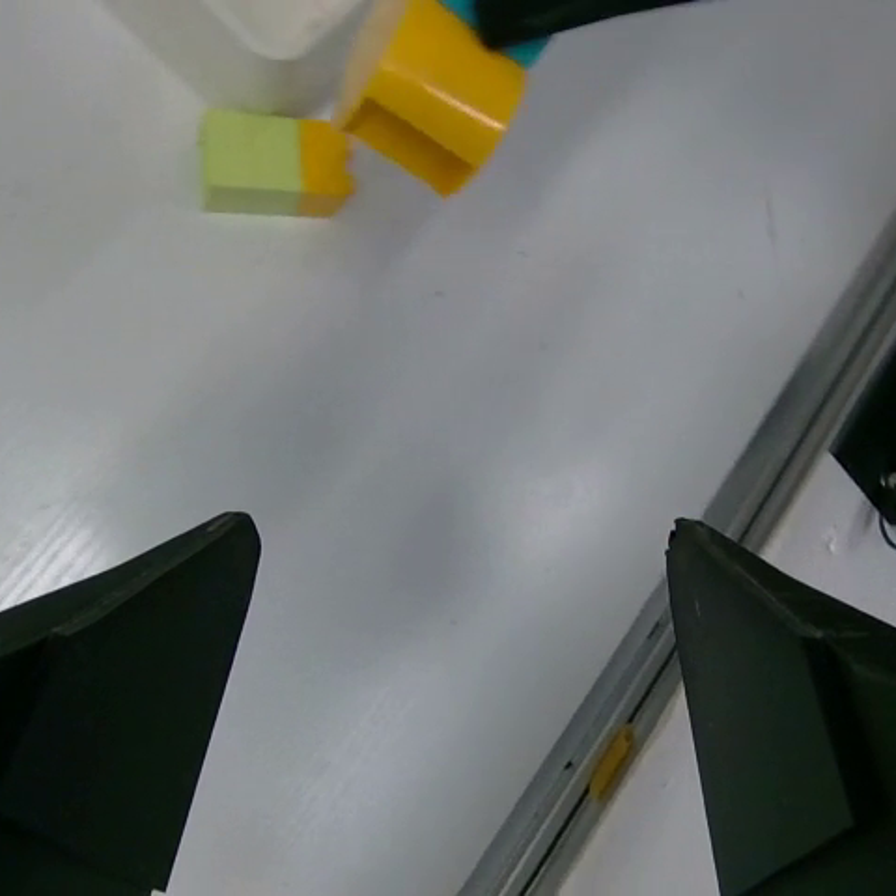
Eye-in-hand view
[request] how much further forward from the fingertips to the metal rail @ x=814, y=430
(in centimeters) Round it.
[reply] The metal rail @ x=814, y=430 is 22 cm ahead.
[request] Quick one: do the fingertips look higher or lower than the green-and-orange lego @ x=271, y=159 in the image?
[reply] The fingertips are lower in the image.
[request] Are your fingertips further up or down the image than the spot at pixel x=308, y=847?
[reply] The fingertips are further up in the image.
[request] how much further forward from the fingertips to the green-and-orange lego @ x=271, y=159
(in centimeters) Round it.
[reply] The green-and-orange lego @ x=271, y=159 is 20 cm ahead.
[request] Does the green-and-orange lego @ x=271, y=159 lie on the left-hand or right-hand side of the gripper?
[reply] Left, as far as I can tell.
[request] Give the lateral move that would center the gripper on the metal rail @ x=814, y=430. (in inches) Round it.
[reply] That's 8 in right.
